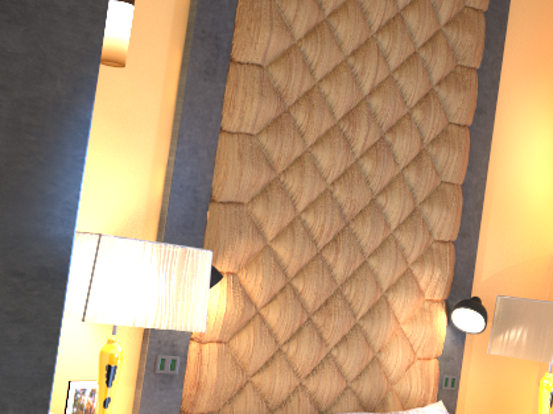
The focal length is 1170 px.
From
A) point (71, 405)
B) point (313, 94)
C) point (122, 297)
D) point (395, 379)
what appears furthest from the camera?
point (395, 379)

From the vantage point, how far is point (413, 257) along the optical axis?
18.4 feet

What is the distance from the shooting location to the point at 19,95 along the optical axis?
3.02 meters

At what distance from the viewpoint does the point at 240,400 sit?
16.3 feet

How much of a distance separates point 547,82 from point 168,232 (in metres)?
2.59

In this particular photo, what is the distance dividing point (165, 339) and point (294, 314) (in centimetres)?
64

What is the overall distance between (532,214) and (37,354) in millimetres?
3801

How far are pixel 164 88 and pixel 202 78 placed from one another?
16 cm

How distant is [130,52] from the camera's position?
4669 millimetres

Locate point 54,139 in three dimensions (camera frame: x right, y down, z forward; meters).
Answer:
(-0.57, -0.17, 3.09)

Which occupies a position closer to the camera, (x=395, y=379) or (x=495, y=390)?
(x=395, y=379)

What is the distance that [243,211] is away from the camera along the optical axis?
16.2ft

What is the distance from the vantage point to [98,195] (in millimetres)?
4606

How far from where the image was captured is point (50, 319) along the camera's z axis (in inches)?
122

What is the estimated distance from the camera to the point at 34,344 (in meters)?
3.07

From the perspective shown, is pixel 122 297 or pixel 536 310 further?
pixel 536 310

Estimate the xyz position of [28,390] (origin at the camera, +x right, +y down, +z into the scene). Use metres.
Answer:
(-0.63, 0.47, 3.07)

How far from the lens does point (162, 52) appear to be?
4.76 meters

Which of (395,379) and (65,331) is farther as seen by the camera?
(395,379)

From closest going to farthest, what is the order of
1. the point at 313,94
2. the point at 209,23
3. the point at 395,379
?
1. the point at 209,23
2. the point at 313,94
3. the point at 395,379

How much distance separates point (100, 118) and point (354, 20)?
1318 millimetres

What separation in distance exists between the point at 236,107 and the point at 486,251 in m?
1.83

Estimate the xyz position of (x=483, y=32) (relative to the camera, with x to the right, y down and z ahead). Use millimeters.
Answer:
(1038, -877, 5836)
